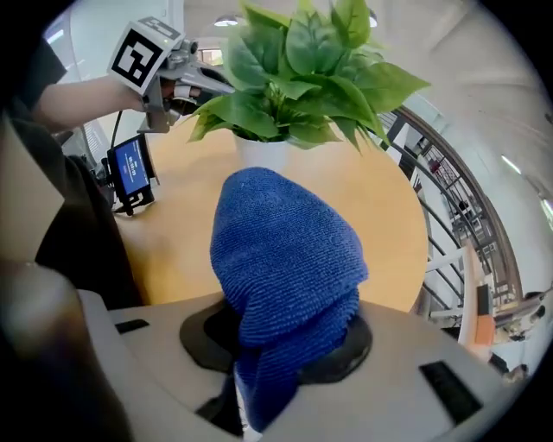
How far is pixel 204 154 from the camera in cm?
28.0

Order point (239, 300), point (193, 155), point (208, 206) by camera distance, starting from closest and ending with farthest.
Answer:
point (239, 300)
point (208, 206)
point (193, 155)

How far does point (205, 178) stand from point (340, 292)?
0.969 feet

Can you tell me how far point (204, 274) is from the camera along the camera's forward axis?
0.175 meters

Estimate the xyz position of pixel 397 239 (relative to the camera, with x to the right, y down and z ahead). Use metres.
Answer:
(0.282, 0.041, 0.241)

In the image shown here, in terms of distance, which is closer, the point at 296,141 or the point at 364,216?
the point at 296,141

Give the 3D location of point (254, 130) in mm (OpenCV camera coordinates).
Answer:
(-25, -102, 128)

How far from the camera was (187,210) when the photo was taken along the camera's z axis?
0.705 feet

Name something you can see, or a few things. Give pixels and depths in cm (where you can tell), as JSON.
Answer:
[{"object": "blue screen", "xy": [131, 168]}, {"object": "bunched blue cloth", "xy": [286, 251]}, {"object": "white pot", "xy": [263, 154], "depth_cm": 19.2}]

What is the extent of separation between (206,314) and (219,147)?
35.8 cm

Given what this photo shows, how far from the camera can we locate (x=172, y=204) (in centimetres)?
21.6

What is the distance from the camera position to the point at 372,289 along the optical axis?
0.189 m

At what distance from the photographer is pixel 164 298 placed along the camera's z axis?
0.149 meters

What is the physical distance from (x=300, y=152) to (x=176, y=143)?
358mm

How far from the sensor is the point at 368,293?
185 millimetres

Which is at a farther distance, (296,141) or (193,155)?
(193,155)

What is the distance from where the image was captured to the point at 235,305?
0.064 metres

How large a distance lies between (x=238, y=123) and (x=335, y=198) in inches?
9.06
